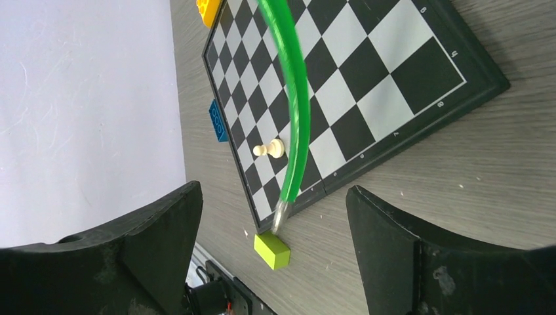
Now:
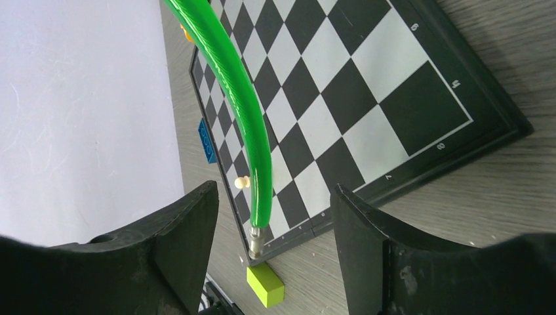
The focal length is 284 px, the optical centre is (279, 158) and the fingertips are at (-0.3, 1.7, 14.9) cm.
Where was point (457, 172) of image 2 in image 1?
[452, 127]
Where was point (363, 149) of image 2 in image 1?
[375, 113]
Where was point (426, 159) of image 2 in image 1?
[428, 116]
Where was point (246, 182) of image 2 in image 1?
[263, 149]
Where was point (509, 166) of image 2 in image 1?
[492, 119]
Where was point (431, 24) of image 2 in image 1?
[437, 7]
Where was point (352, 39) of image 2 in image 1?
[369, 21]
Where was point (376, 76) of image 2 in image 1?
[389, 51]
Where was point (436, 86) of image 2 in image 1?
[438, 56]
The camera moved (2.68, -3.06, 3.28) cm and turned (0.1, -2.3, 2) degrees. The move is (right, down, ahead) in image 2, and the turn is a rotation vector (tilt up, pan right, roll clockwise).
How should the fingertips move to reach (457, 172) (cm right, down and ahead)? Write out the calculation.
Match in image 1: (452, 127)
Lens distortion: small
Corrected for the turn = (452, 127) rotated by (-0.1, 2.3, -2) degrees = (467, 120)
Shift in y = 120 − 172 = -52 px
Pixels from centre = 120 − 158 = -38 px
Depth = (focal length × move down − pixels from centre × move ahead) / shift = (284 × (-3.06) − (-38) × 3.28) / (-52) = (-869.04 − (-124.64)) / (-52) = -744.4 / (-52) = 14.3 cm
Right of the camera = (x − centre x) × depth / focal length = (457 − 279) × 14.3 / 284 = 9.0 cm
Down from the camera = (y − centre y) × depth / focal length = (172 − 158) × 14.3 / 284 = 0.7 cm
From the fingertips = (right, down, depth) − fingertips = (9.0, 0.7, 14.3) − (-0.3, 1.7, 14.9) = (9.3, -1.0, -0.6) cm
Between the fingers? no
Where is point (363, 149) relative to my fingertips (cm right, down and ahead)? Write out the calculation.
Match in image 1: (375, 113)
Lens distortion: small
Corrected for the turn = (375, 113) rotated by (-0.1, 2.3, -2) degrees = (386, 109)
Shift in y = 109 − 149 = -40 px
Pixels from centre = 109 − 158 = -49 px
Depth = (focal length × move down − pixels from centre × move ahead) / shift = (284 × (-3.06) − (-49) × 3.28) / (-40) = (-869.04 − (-160.72)) / (-40) = -708.32 / (-40) = 17.7 cm
Right of the camera = (x − centre x) × depth / focal length = (363 − 279) × 17.7 / 284 = 5.2 cm
Down from the camera = (y − centre y) × depth / focal length = (149 − 158) × 17.7 / 284 = -0.6 cm
From the fingertips = (right, down, depth) − fingertips = (5.2, -0.6, 17.7) − (-0.3, 1.7, 14.9) = (5.5, -2.3, 2.8) cm
Between the fingers? no
